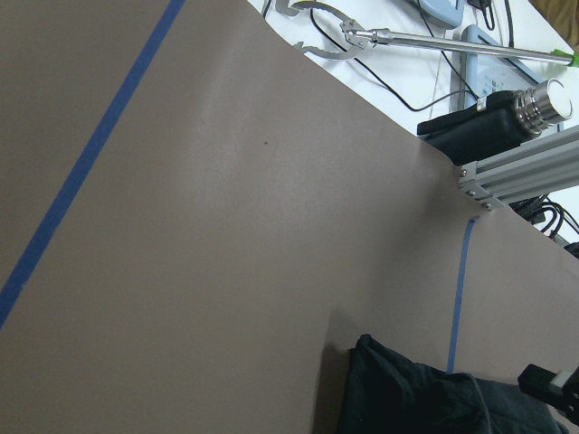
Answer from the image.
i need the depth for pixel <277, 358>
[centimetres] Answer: 34 centimetres.
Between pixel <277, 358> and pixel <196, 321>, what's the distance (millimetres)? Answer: 75 millimetres.
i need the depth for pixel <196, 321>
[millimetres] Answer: 313 millimetres.
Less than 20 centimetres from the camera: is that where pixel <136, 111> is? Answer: No.
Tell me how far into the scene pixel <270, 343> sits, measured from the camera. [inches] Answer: 13 inches.
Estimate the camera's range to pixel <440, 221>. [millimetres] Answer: 483 millimetres.
